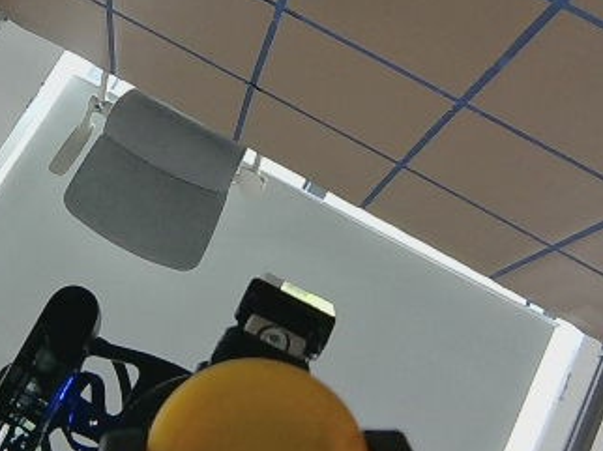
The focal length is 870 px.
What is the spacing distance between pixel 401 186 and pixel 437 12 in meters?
0.446

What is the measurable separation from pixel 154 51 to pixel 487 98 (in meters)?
0.518

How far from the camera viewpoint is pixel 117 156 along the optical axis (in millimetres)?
2318

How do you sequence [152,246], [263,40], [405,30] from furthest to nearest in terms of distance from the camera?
1. [152,246]
2. [263,40]
3. [405,30]

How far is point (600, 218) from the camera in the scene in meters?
1.140

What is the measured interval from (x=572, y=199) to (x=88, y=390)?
880 millimetres

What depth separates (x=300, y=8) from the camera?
3.287 ft

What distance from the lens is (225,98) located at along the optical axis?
1320 mm

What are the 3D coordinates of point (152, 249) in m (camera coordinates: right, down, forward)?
(-0.391, 0.065, 2.272)

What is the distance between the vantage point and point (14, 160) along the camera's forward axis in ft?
8.064

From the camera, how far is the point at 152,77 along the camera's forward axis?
4.480 feet

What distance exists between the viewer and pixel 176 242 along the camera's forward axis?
2.285m

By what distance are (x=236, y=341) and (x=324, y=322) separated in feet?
0.094

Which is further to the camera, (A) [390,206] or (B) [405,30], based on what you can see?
(A) [390,206]

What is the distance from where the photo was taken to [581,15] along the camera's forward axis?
0.815 metres

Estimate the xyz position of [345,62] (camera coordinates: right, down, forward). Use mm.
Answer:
(53, -199, 1066)

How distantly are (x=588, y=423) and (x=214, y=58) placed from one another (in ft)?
2.820

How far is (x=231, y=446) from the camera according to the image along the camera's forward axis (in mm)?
148

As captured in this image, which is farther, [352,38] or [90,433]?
[352,38]

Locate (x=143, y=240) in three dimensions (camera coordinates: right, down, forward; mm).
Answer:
(-417, 41, 2274)

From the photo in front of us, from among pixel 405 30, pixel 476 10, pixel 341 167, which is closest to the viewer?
pixel 476 10

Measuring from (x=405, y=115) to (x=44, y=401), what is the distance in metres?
0.865

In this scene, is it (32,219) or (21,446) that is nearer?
(21,446)
